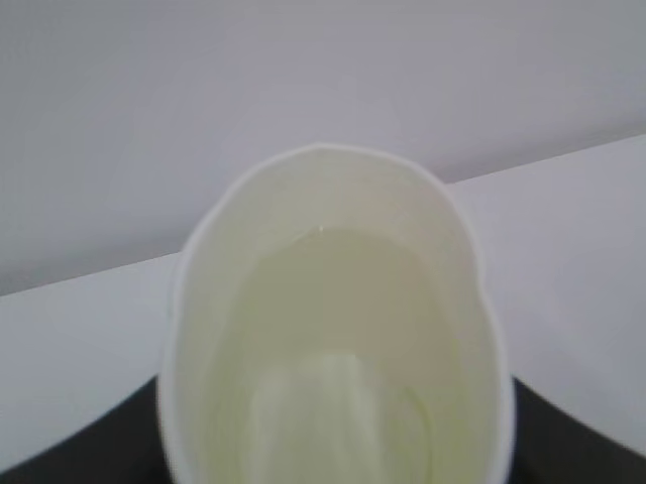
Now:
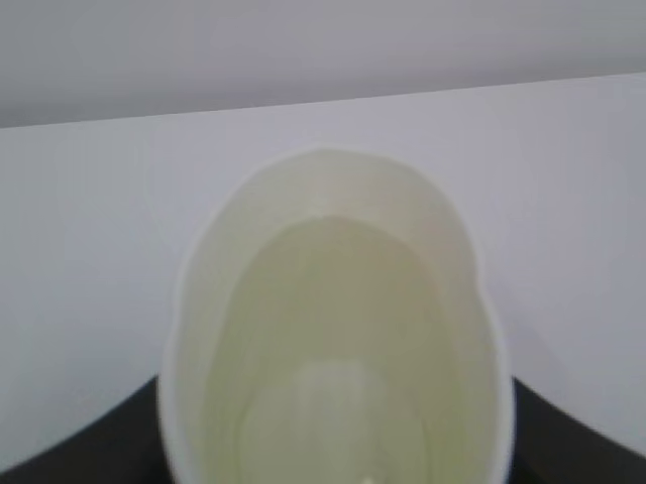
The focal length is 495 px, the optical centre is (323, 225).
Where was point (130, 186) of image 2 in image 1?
[97, 349]
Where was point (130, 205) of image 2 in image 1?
[98, 370]
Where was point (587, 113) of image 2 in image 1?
[499, 212]
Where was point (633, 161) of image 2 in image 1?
[538, 259]
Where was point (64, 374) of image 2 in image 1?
out of view
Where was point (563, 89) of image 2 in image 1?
[478, 189]
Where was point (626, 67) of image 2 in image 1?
[535, 154]
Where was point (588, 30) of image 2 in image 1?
[493, 133]
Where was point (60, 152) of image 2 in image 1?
[33, 322]
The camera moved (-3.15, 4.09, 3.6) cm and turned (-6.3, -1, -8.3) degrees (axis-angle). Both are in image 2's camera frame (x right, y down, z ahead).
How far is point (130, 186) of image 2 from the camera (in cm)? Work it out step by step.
Match in image 1: (97, 349)
Lens distortion: small
With the camera's turn undone = (97, 349) rotated by (6.3, 1, 8.3) degrees = (100, 260)
Disparity in y = 260 − 186 = 74 px
Pixels from centre = 260 − 225 = 35 px
Depth = (focal length × move down − pixels from centre × move ahead) ÷ disparity = (495 × 4.09 − 35 × 3.6) ÷ 74 = (2024.55 − 126) ÷ 74 = 1898.55 ÷ 74 = 25.7 cm
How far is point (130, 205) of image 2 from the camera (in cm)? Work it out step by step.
Match in image 1: (98, 370)
Lens distortion: small
With the camera's turn undone = (98, 370) rotated by (6.3, 1, 8.3) degrees = (99, 280)
Disparity in y = 280 − 205 = 75 px
Pixels from centre = 280 − 225 = 55 px
Depth = (focal length × move down − pixels from centre × move ahead) ÷ disparity = (495 × 4.09 − 55 × 3.6) ÷ 75 = (2024.55 − 198) ÷ 75 = 1826.55 ÷ 75 = 24.4 cm
